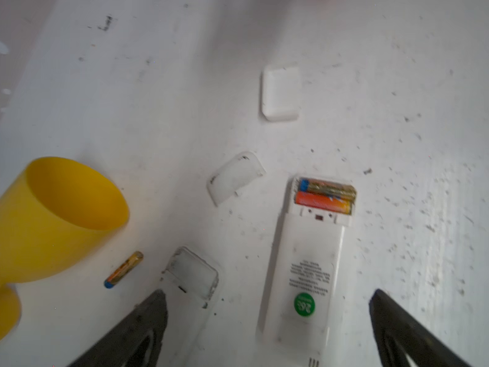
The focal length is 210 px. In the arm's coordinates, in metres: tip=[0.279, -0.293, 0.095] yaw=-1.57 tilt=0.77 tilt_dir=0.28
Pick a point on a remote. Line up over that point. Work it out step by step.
Remote: at (304, 275)
Where the gripper would land: (286, 276)
Gap right in the picture ≈ 0.014 m
Gap up in the picture ≈ 0.001 m
Picture right, in the arm's axes = (cos(yaw), sin(yaw)) = (cos(-1.57), sin(-1.57)) = (0.001, -1.000)
Picture up, in the arm's axes = (-sin(yaw), cos(yaw)) = (1.000, 0.001)
Move = gap right × picture right + gap up × picture up = 0.014 × (0.001, -1.000) + 0.001 × (1.000, 0.001) = (0.001, -0.014) m
Goal = tip + move = (0.279, -0.293) + (0.001, -0.014) = (0.280, -0.307) m
Distance to move = √(0.001² + (-0.014)²) = 0.014 m
Already lined up (within 0.02 m)? 0.014 < 0.02, so yes
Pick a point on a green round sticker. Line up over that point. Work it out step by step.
Green round sticker: at (304, 303)
Where the gripper would land: (286, 276)
Gap right in the picture ≈ 0.013 m
Gap up in the picture ≈ -0.017 m
Picture right, in the arm's axes = (cos(yaw), sin(yaw)) = (cos(-1.57), sin(-1.57)) = (0.001, -1.000)
Picture up, in the arm's axes = (-sin(yaw), cos(yaw)) = (1.000, 0.001)
Move = gap right × picture right + gap up × picture up = 0.013 × (0.001, -1.000) + (-0.017) × (1.000, 0.001) = (-0.017, -0.013) m
Goal = tip + move = (0.279, -0.293) + (-0.017, -0.013) = (0.262, -0.306) m
Distance to move = √((-0.017)² + (-0.013)²) = 0.021 m
Already lined up (within 0.02 m)? 0.021 ≥ 0.02, so no
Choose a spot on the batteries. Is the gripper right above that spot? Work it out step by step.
Batteries: at (325, 196)
Where the gripper would land: (286, 276)
Gap right in the picture ≈ 0.033 m
Gap up in the picture ≈ 0.056 m
Picture right, in the arm's axes = (cos(yaw), sin(yaw)) = (cos(-1.57), sin(-1.57)) = (0.001, -1.000)
Picture up, in the arm's axes = (-sin(yaw), cos(yaw)) = (1.000, 0.001)
Move = gap right × picture right + gap up × picture up = 0.033 × (0.001, -1.000) + 0.056 × (1.000, 0.001) = (0.056, -0.033) m
Goal = tip + move = (0.279, -0.293) + (0.056, -0.033) = (0.335, -0.326) m
Distance to move = √(0.056² + (-0.033)²) = 0.065 m
Lined up (within 0.02 m)? 0.065 ≥ 0.02, so no
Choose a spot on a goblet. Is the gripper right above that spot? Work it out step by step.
Goblet: at (52, 217)
Where the gripper would land: (286, 276)
Gap right in the picture ≈ -0.164 m
Gap up in the picture ≈ 0.040 m
Picture right, in the arm's axes = (cos(yaw), sin(yaw)) = (cos(-1.57), sin(-1.57)) = (0.001, -1.000)
Picture up, in the arm's axes = (-sin(yaw), cos(yaw)) = (1.000, 0.001)
Move = gap right × picture right + gap up × picture up = -0.164 × (0.001, -1.000) + 0.040 × (1.000, 0.001) = (0.040, 0.164) m
Goal = tip + move = (0.279, -0.293) + (0.040, 0.164) = (0.319, -0.129) m
Distance to move = √(0.040² + 0.164²) = 0.169 m
Lined up (within 0.02 m)? 0.169 ≥ 0.02, so no
